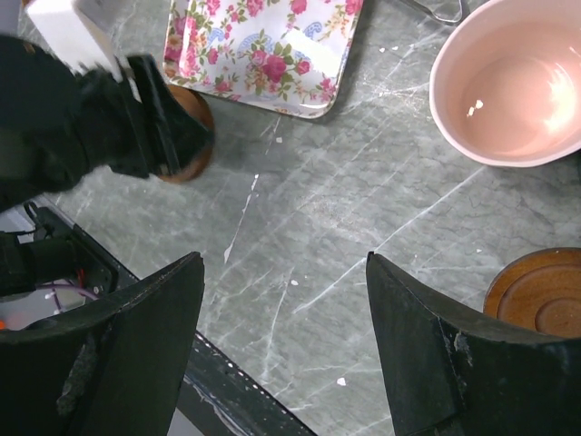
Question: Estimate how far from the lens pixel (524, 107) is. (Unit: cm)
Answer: about 24.7 cm

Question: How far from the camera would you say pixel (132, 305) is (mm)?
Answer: about 89 mm

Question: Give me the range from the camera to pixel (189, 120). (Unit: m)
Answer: about 0.328 m

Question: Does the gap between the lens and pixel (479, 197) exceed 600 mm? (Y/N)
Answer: N

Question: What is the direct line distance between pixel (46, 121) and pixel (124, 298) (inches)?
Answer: about 5.1 in

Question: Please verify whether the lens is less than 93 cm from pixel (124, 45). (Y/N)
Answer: Y

